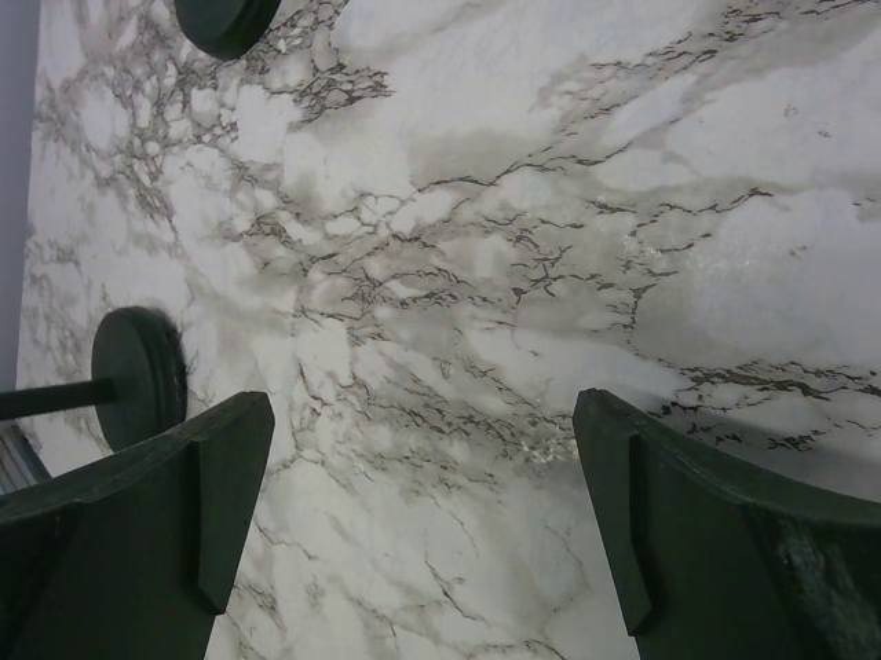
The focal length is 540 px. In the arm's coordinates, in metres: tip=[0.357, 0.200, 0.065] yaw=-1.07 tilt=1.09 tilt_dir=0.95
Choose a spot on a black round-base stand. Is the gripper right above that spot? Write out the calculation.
Black round-base stand: at (135, 391)
Going straight down, the gripper lands at: (519, 395)
Offset right in the image ≈ -0.278 m
Offset up in the image ≈ -0.005 m
Image right, in the arm's axes = (cos(yaw), sin(yaw)) = (cos(-1.07), sin(-1.07)) = (0.480, -0.877)
Image up, in the arm's axes = (-sin(yaw), cos(yaw)) = (0.877, 0.480)
Move = offset right * image right + offset up * image up = -0.278 * (0.480, -0.877) + (-0.005) * (0.877, 0.480) = (-0.138, 0.241) m
Target = tip + move = (0.357, 0.200) + (-0.138, 0.241) = (0.219, 0.441) m
Length of the move = sqrt((-0.138)^2 + 0.241^2) = 0.278 m
Lined up (within 0.02 m)? 0.278 >= 0.02, so no
